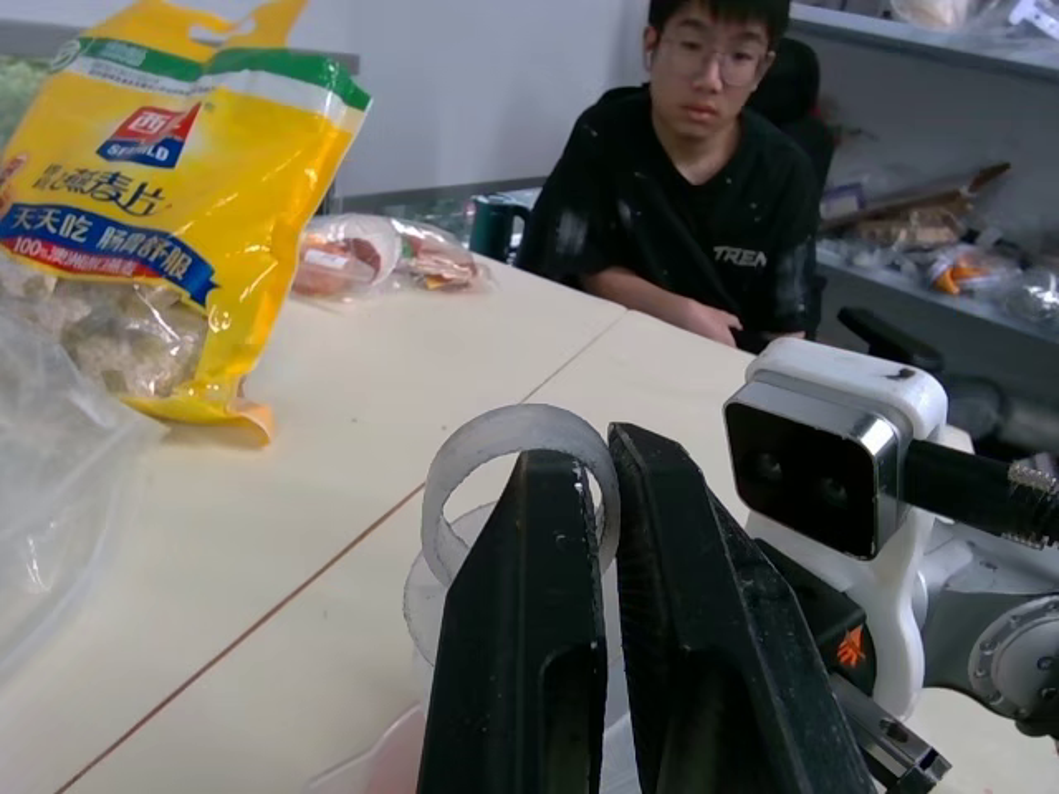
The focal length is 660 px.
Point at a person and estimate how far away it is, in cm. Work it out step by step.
Position in the image: (712, 184)
Edges: (551, 172), (816, 177)
Apparent size = sqrt((816 - 551)^2 + (177 - 172)^2) = 265 px
True size ≈ 41.0 cm
Distance from the camera = focal length * true size / apparent size = 660 * 41.0 / 265 = 102.1 cm
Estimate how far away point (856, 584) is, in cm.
16.9
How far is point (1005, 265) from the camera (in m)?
1.349
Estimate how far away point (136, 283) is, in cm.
37.5
